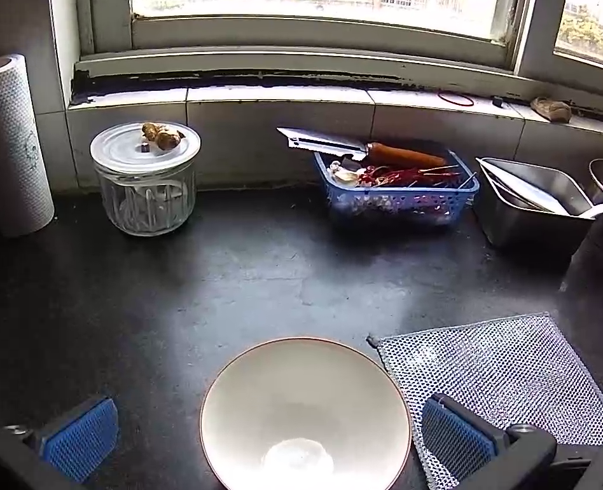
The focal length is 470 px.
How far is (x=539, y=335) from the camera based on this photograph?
1.254 ft

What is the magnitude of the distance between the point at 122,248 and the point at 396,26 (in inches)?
16.19

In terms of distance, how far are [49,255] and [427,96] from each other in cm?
44.5

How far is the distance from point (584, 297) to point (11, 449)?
502mm

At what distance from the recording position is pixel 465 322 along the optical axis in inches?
15.40

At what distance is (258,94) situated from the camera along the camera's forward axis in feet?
1.580

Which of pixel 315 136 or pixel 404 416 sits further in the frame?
pixel 315 136

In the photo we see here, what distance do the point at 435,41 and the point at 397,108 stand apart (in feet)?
0.448

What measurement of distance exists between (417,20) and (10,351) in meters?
0.586

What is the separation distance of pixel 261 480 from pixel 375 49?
0.495 metres

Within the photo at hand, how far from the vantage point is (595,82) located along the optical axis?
57.2 centimetres

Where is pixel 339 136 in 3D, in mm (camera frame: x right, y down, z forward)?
(42, -117, 507)

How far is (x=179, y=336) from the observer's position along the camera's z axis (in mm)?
352

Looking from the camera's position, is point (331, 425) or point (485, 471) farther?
point (331, 425)

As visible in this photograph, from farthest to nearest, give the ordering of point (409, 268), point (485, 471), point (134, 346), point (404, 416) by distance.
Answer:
point (409, 268), point (134, 346), point (404, 416), point (485, 471)

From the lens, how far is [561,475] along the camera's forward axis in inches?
3.21

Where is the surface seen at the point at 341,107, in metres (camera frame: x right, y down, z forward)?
(0.043, -0.146, 0.492)

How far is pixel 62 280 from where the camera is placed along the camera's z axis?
38.4 cm

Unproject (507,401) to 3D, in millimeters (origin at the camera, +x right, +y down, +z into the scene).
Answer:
(160, 116, 325)

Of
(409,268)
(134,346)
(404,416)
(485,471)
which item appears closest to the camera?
(485,471)

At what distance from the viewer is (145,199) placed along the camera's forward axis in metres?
0.406

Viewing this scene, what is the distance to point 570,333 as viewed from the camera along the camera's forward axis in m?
0.388

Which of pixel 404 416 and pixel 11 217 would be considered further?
pixel 11 217
